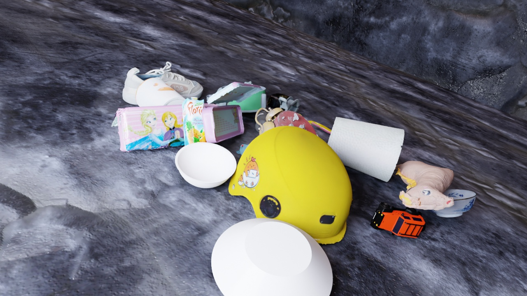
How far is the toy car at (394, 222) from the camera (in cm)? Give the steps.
Endpoints: (373, 215), (424, 226)
True size ≈ 10.0 cm
Size in pixels = √((424 - 373)² + (226 - 215)²) = 52 px
Focal length ≈ 380 px
Depth = focal length · true size / size in pixels = 380 · 10.0 / 52 = 73.1 cm
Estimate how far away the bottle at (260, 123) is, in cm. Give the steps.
Endpoints: (263, 108), (259, 133)
True size ≈ 6.9 cm
Size in pixels = √((263 - 259)² + (133 - 108)²) = 25 px
Depth = focal length · true size / size in pixels = 380 · 6.9 / 25 = 104.9 cm
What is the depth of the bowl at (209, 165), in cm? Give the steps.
Endpoints: (175, 164), (236, 164)
True size ≈ 11.3 cm
Size in pixels = 236 - 175 = 61 px
Depth = focal length · true size / size in pixels = 380 · 11.3 / 61 = 70.4 cm
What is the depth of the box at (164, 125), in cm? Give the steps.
Endpoints: (111, 126), (202, 117)
True size ≈ 19.2 cm
Size in pixels = √((202 - 111)² + (126 - 117)²) = 91 px
Depth = focal length · true size / size in pixels = 380 · 19.2 / 91 = 80.2 cm
